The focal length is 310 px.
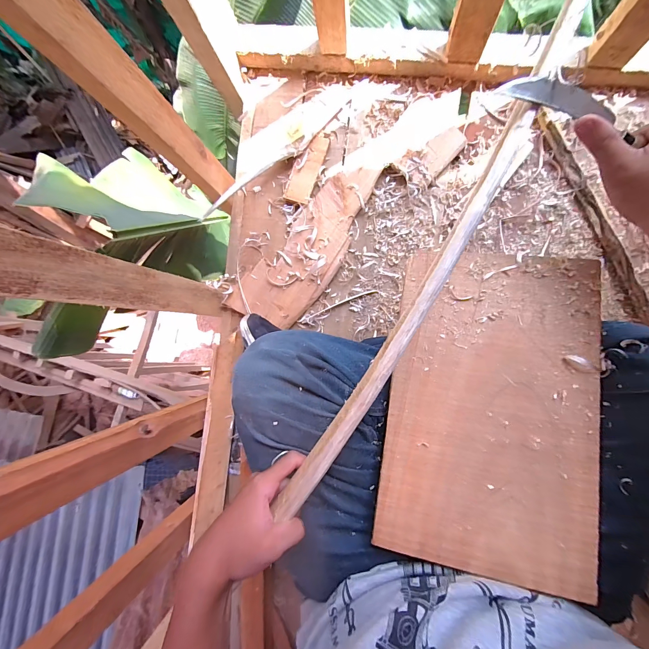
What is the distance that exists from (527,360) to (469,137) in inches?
15.24

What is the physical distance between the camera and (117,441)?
37.0 cm

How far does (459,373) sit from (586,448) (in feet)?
0.44

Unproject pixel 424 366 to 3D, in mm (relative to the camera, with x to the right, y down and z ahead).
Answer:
(110, 46, 340)

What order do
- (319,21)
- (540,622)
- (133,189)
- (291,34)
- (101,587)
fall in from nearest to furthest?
(540,622), (101,587), (319,21), (291,34), (133,189)

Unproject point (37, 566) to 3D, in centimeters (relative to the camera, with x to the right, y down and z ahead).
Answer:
(-138.2, 116.7, 148.5)

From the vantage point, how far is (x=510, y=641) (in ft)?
0.81

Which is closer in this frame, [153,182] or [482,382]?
[482,382]

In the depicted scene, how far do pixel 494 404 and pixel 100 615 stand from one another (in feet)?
1.73

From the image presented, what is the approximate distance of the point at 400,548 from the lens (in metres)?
0.31

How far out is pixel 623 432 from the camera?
30.9cm

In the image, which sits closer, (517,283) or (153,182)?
(517,283)

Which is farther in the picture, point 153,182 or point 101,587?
point 153,182

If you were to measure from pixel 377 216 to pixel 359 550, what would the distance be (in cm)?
47.8

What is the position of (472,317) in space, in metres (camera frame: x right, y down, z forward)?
(0.162, -0.007, 0.339)

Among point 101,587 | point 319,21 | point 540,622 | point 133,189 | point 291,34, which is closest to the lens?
point 540,622

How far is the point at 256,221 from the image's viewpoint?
55.8 cm

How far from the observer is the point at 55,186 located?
666 mm

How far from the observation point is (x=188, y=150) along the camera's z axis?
0.42 m

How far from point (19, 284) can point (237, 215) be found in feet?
1.22

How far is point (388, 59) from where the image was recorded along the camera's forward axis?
48.9cm

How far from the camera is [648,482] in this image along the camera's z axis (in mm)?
304

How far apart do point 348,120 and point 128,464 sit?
2.034 ft
